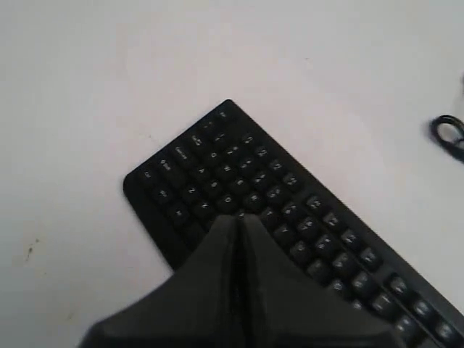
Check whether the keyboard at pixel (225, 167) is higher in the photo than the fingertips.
yes
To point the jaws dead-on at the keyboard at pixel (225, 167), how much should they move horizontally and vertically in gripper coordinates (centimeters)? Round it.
left 1 cm; down 5 cm
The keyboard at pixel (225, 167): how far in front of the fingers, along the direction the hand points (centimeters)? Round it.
roughly 20 cm
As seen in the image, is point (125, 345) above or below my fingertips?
below
